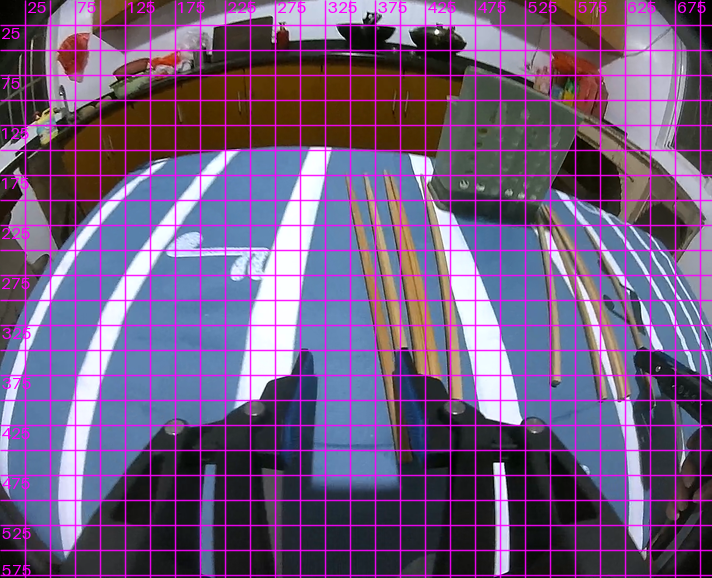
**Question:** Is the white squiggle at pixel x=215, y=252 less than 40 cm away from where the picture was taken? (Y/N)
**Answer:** Y

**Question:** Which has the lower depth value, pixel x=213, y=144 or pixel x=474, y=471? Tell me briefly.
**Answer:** It looks like pixel x=474, y=471 is nearer.

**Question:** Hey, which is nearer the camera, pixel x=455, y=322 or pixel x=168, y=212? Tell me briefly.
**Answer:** Pixel x=455, y=322, by the look of it.

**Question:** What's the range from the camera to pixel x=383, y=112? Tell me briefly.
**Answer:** I'd estimate 113.7 cm.

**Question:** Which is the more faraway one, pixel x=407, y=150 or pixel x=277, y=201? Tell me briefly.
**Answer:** Pixel x=407, y=150 is more distant.

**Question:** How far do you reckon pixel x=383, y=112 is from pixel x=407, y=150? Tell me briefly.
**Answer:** Somewhere around 25.6 cm.

